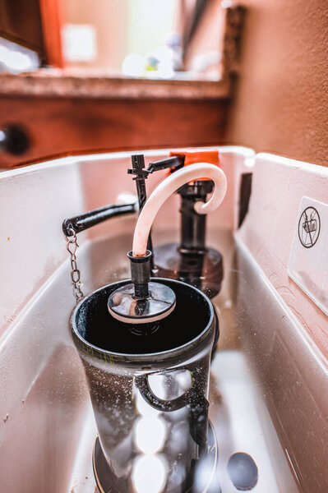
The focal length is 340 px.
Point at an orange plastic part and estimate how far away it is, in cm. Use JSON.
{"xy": [197, 156], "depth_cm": 39.3}
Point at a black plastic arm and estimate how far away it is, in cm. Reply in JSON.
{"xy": [96, 217], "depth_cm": 33.4}
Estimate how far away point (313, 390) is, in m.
0.265
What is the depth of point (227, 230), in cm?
56.3
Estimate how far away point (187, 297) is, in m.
0.301
